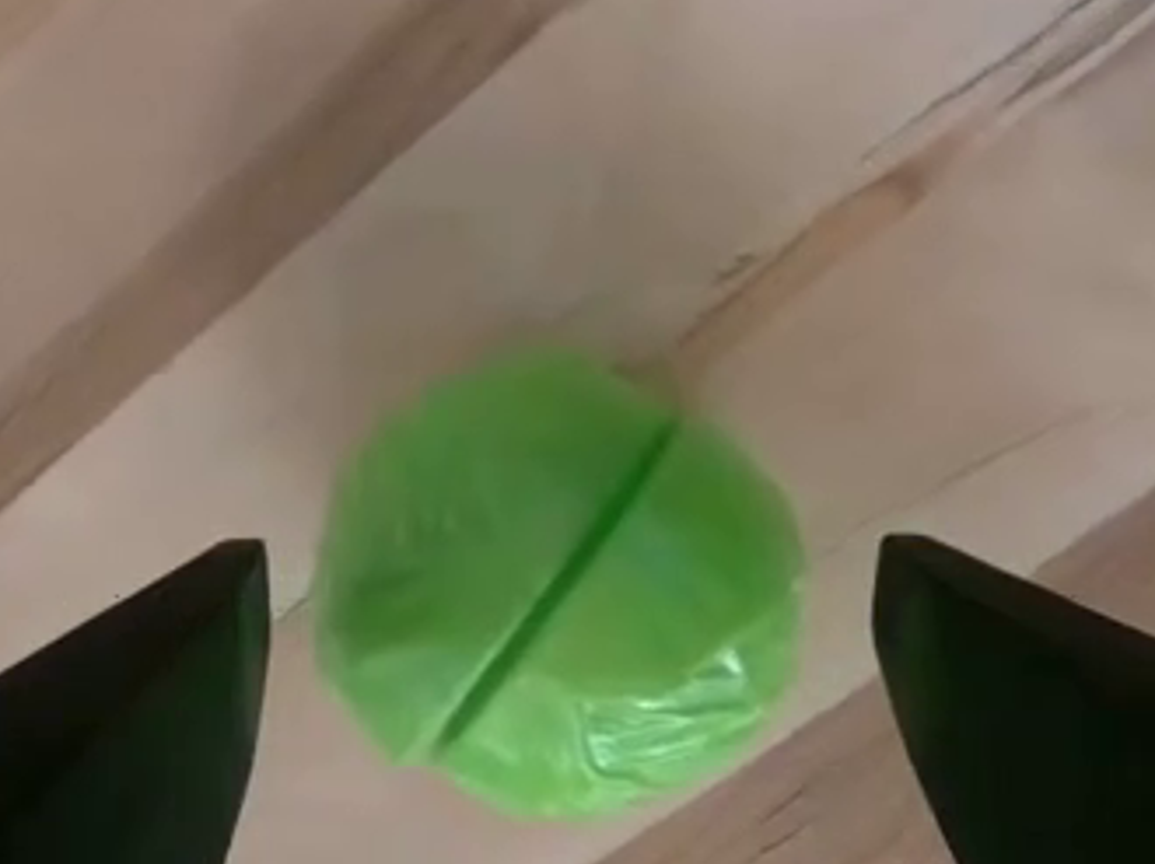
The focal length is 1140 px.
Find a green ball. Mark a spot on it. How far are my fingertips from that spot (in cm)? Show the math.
Where the fingertips would meet: at (586, 582), depth ≈ 10.9 cm
Green ball: at (561, 564), depth ≈ 11.5 cm
Ahead = object depth - fingertip depth = 11.5 - 10.9 = 0.6 cm
Right of the fingertips ≈ -0.2 cm
Down from the fingertips ≈ -0.1 cm
Total distance = √(ahead² + right² + down²) = √(0.6² + (-0.2)² + (-0.1)²) = 0.6 cm
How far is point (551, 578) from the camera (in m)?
0.114
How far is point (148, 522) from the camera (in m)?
0.155
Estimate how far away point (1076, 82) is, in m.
0.128
